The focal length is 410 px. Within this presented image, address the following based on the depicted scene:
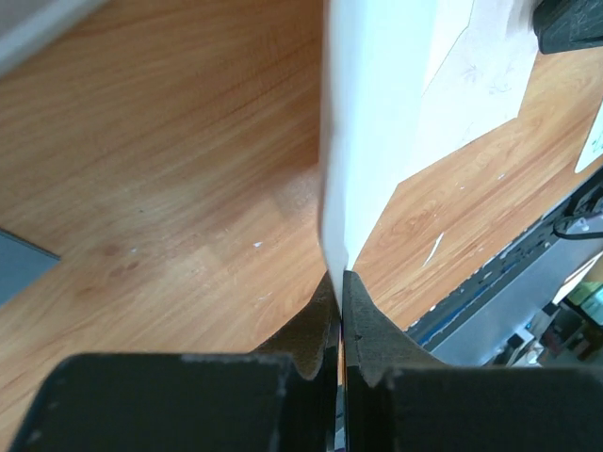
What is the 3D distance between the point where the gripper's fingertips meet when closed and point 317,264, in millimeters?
68

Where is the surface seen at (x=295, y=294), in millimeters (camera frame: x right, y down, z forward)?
(-3, 37, 223)

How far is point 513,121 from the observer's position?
0.237 meters

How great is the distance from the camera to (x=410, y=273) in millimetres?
295

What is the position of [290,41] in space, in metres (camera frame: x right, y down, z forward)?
(-0.003, -0.057, 0.127)

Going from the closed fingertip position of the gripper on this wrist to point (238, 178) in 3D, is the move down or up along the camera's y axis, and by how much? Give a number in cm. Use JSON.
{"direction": "up", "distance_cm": 3.6}

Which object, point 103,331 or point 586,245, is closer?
point 103,331

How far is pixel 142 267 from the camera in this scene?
6.05 inches

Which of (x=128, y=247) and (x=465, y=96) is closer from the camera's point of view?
(x=128, y=247)

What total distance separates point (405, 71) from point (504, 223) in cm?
25.3

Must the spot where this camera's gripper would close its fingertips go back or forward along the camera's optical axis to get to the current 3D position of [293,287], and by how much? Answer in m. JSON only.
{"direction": "forward", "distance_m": 0.070}

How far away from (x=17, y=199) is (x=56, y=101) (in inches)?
1.17

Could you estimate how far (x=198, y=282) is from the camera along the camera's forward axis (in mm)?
175

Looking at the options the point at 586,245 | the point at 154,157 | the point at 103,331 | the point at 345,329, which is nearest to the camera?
the point at 345,329

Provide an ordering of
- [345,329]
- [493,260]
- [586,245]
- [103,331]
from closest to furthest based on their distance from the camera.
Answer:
[345,329] → [103,331] → [493,260] → [586,245]

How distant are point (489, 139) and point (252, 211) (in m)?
0.157

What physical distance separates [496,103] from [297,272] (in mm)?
141

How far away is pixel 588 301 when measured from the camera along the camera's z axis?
3491mm

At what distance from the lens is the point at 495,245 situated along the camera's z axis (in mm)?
369

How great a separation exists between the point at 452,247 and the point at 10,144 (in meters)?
0.280

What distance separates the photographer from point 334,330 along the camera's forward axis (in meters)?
0.093

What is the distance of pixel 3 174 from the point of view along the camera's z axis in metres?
0.110

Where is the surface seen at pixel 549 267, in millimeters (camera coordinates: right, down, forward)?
(379, 64, 582)

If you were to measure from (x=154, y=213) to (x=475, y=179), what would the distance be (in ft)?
0.664

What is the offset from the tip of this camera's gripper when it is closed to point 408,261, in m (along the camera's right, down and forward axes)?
(0.061, 0.006, 0.132)

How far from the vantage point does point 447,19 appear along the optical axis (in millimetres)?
155

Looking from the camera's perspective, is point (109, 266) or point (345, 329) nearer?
point (345, 329)
